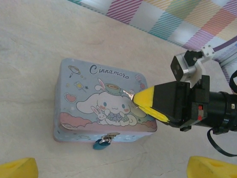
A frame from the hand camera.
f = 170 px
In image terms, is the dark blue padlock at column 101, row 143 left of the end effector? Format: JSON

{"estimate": true}

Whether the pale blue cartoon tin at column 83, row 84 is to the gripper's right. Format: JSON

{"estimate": false}

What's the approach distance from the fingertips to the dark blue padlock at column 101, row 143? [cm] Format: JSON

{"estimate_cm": 16.0}

